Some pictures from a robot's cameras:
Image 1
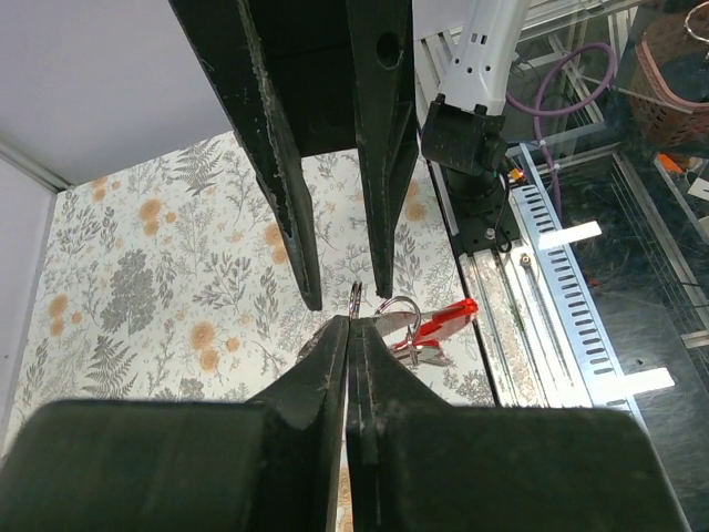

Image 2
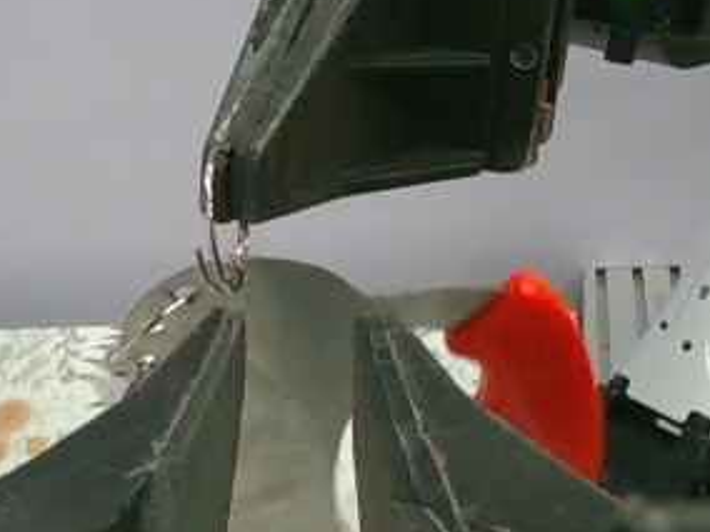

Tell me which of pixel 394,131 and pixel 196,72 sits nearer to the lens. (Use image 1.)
Pixel 394,131
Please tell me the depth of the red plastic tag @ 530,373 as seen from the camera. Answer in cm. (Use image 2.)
18.6 cm
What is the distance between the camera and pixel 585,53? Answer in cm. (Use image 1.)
62.2 cm
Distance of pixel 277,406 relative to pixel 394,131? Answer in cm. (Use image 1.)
11.6 cm
